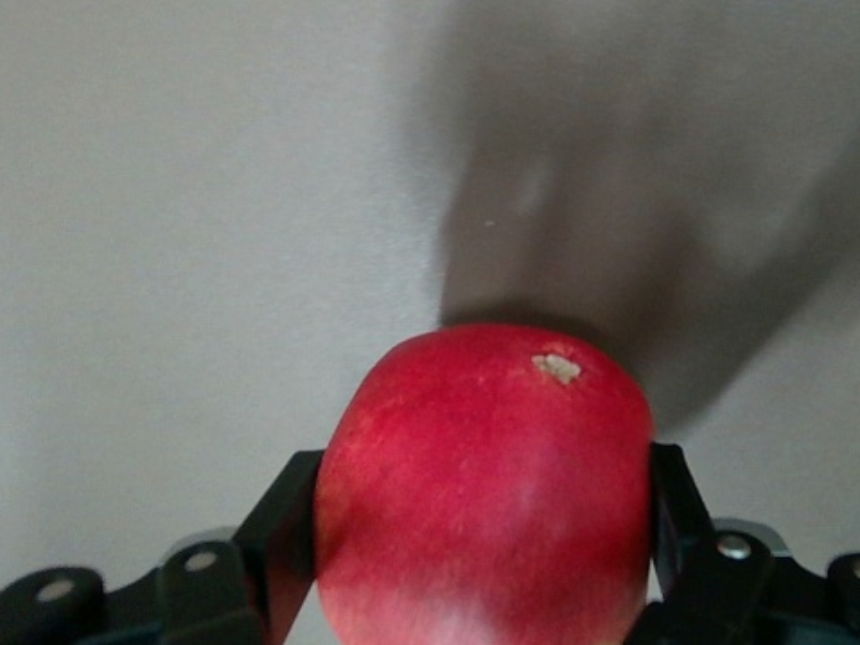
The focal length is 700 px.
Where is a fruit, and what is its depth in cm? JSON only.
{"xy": [483, 491], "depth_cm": 11.6}
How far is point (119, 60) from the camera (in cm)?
16.3
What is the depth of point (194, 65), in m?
0.159
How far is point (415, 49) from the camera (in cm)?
14.7
